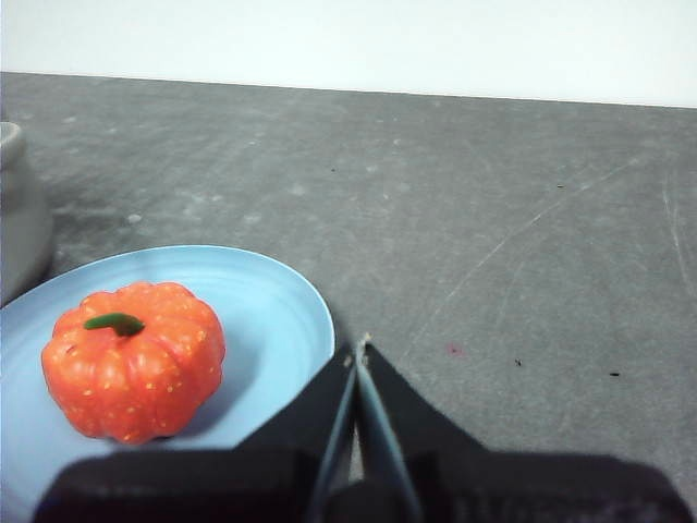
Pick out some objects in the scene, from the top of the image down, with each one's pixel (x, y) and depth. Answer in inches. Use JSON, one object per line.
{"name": "gray ceramic pot", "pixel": [26, 220], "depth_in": 11.8}
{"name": "light blue plate", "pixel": [279, 331], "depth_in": 11.9}
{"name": "orange toy pumpkin", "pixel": [135, 363], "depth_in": 8.5}

